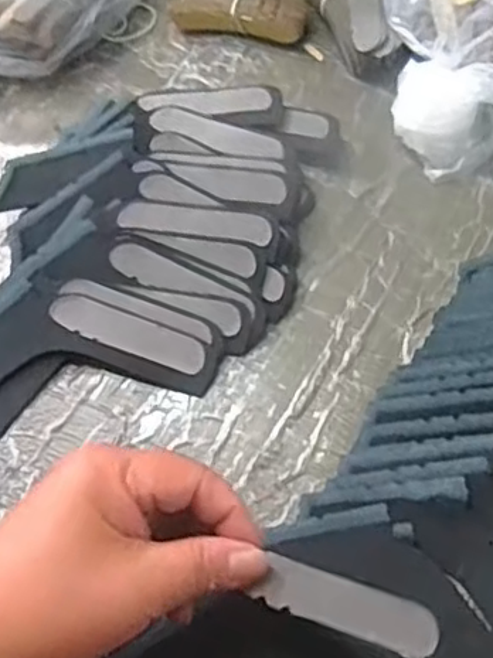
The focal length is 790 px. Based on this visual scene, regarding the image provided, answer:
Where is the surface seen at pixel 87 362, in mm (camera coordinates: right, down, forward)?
(-84, 17, 428)

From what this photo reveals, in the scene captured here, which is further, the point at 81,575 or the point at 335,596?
the point at 335,596

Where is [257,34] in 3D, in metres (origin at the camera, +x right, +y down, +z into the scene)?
(0.007, -0.194, 0.508)

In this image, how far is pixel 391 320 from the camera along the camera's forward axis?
1.397 feet

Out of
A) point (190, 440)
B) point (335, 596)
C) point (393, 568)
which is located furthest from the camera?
point (190, 440)

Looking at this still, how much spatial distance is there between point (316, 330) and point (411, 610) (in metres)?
0.16

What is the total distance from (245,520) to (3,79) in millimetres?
350

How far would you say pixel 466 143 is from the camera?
45.3 centimetres

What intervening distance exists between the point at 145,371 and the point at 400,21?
0.847 ft

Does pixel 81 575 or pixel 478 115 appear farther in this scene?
pixel 478 115

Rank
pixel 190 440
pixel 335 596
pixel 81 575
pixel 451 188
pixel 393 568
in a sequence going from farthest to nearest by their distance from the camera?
pixel 451 188
pixel 190 440
pixel 393 568
pixel 335 596
pixel 81 575

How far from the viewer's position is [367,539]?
0.37 meters

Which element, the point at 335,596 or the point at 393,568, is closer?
the point at 335,596

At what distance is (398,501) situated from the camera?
0.38 m

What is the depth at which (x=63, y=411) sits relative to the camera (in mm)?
426

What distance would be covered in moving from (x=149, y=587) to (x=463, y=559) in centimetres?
15.0

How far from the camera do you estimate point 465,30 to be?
44.4 centimetres

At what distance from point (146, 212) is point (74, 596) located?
220 mm

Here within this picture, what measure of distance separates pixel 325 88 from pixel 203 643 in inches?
12.83

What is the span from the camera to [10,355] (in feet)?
1.39

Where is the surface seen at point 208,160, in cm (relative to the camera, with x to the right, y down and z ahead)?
(-2.1, -9.8, 45.6)

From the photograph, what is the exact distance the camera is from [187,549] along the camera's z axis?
309mm

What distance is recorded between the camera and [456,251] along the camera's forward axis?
0.44m
